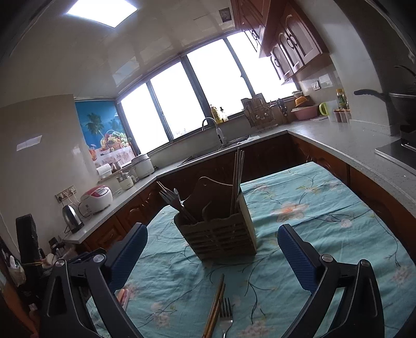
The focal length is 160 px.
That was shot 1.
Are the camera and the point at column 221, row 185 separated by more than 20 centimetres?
yes
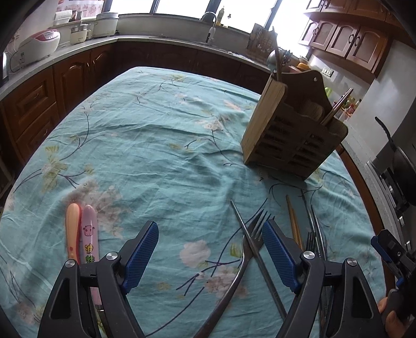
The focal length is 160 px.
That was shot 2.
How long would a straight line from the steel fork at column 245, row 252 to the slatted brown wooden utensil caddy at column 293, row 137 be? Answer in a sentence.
A string stretched from the steel fork at column 245, row 252 to the slatted brown wooden utensil caddy at column 293, row 137 would measure 18.8 centimetres.
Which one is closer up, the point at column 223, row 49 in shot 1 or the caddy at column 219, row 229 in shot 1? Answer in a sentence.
From the camera's viewpoint, the closer of the point at column 223, row 49 in shot 1 and the caddy at column 219, row 229 in shot 1 is the caddy at column 219, row 229 in shot 1.
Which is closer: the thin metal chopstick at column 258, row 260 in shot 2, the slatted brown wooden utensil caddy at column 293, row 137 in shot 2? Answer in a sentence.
In the comparison between the thin metal chopstick at column 258, row 260 in shot 2 and the slatted brown wooden utensil caddy at column 293, row 137 in shot 2, the closer to the camera is the thin metal chopstick.
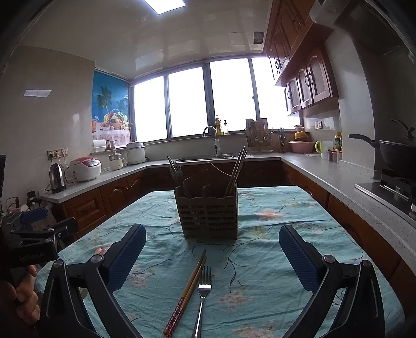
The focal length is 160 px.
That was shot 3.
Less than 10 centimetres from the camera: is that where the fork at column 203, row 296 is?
no
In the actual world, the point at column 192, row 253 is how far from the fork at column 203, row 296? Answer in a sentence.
The actual distance between the point at column 192, row 253 and the fork at column 203, row 296 is close to 12.1 centimetres.
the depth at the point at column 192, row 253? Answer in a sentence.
By my estimate, the point at column 192, row 253 is 31.5 centimetres from the camera.
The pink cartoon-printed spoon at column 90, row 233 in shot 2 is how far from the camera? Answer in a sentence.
The camera is separated from the pink cartoon-printed spoon at column 90, row 233 in shot 2 by 13.4 centimetres.
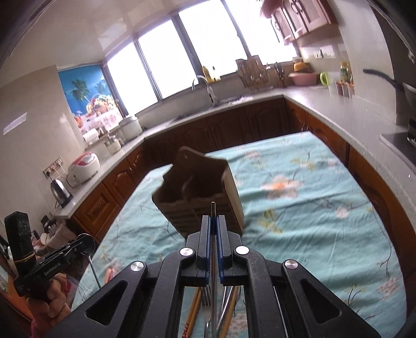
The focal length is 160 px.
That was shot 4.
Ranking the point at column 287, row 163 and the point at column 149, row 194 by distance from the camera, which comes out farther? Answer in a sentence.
Of the point at column 287, row 163 and the point at column 149, row 194, the more remote from the camera is the point at column 149, row 194.
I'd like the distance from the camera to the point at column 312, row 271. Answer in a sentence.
Measured from the camera, the point at column 312, row 271 is 17.5 centimetres away.
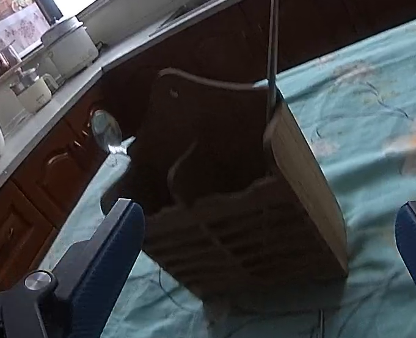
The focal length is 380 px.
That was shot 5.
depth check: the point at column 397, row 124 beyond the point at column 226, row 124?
yes
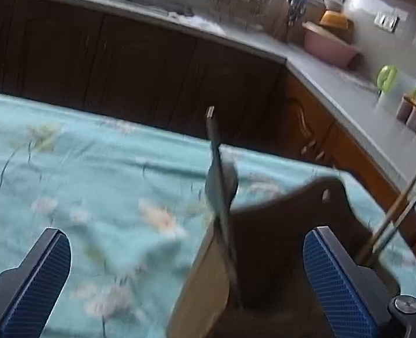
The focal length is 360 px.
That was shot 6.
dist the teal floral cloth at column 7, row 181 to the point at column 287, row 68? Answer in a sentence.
From the teal floral cloth at column 7, row 181 to the point at column 287, row 68 it is 122.0 centimetres.
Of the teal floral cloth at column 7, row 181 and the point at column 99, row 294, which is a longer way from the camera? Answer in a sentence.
Between the point at column 99, row 294 and the teal floral cloth at column 7, row 181, the one that lies farther from the camera is the teal floral cloth at column 7, row 181.
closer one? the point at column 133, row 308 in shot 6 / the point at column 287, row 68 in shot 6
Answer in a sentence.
Between the point at column 133, row 308 in shot 6 and the point at column 287, row 68 in shot 6, the one more in the foreground is the point at column 133, row 308 in shot 6.
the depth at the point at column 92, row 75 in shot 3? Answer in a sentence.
The picture puts the point at column 92, row 75 in shot 3 at a depth of 118.9 centimetres.
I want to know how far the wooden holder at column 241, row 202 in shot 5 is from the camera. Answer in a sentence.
Measured from the camera, the wooden holder at column 241, row 202 in shot 5 is 22.3 centimetres away.
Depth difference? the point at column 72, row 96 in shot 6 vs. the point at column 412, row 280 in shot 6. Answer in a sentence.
From the viewpoint, the point at column 72, row 96 in shot 6 is farther than the point at column 412, row 280 in shot 6 by approximately 91.2 centimetres.
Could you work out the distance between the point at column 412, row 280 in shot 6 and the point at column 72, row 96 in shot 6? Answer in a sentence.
A string stretched from the point at column 412, row 280 in shot 6 to the point at column 72, row 96 in shot 6 would measure 129.0 centimetres.
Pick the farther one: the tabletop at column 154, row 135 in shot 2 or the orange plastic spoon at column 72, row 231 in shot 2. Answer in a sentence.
In terms of distance to the camera, between the tabletop at column 154, row 135 in shot 2 and the orange plastic spoon at column 72, row 231 in shot 2 the larger belongs to the tabletop.
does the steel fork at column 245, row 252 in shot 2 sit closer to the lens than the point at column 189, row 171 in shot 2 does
yes
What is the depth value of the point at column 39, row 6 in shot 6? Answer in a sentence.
The point at column 39, row 6 in shot 6 is at a depth of 112.5 centimetres.
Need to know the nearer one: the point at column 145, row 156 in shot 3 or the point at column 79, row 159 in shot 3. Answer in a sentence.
Between the point at column 145, row 156 in shot 3 and the point at column 79, row 159 in shot 3, the one more in the foreground is the point at column 79, row 159 in shot 3.
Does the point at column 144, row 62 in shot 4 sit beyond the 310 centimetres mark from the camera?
no
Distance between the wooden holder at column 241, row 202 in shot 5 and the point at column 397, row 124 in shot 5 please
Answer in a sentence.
A string stretched from the wooden holder at column 241, row 202 in shot 5 to the point at column 397, row 124 in shot 5 would measure 20.7 centimetres.
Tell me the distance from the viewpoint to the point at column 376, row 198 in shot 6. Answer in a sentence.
The distance from the camera to the point at column 376, row 198 in shot 6 is 83.6 centimetres.
